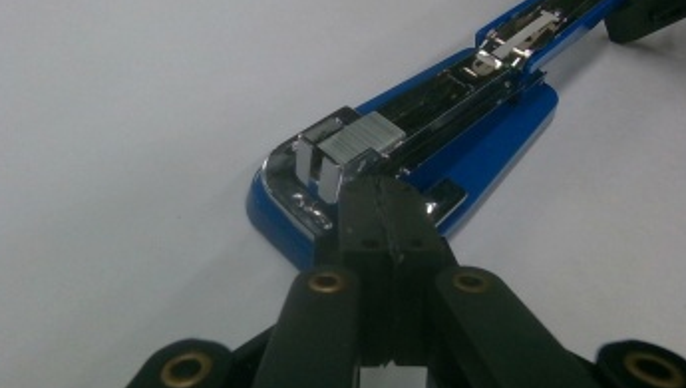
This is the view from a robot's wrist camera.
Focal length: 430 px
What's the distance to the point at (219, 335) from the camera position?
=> 11.5 cm
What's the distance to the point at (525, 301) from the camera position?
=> 13.2 cm
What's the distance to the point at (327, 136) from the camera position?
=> 10.4 cm
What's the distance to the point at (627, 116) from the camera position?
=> 19.7 cm
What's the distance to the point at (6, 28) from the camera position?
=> 18.4 cm
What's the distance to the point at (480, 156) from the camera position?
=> 15.2 cm
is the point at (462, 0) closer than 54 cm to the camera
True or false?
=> True
